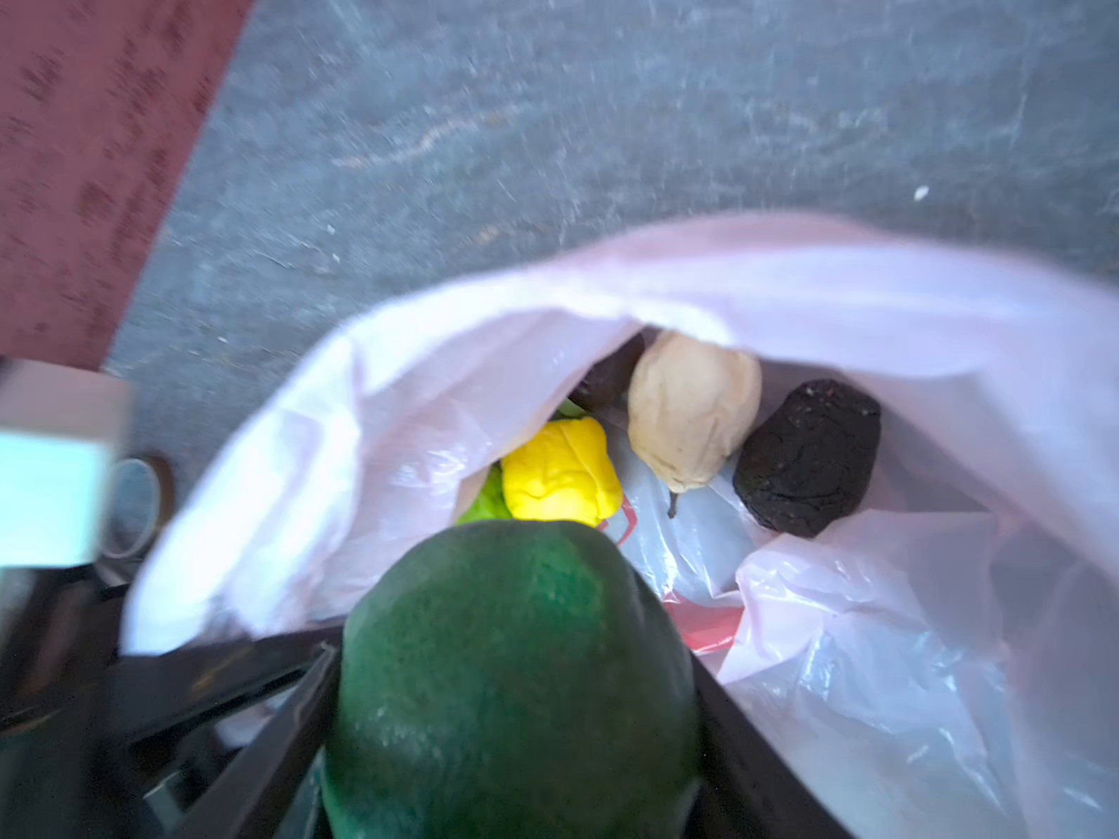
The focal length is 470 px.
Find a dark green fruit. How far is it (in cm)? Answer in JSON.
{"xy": [521, 718], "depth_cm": 6.3}
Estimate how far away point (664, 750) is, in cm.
6.5
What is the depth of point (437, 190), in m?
0.396
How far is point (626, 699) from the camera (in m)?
0.065
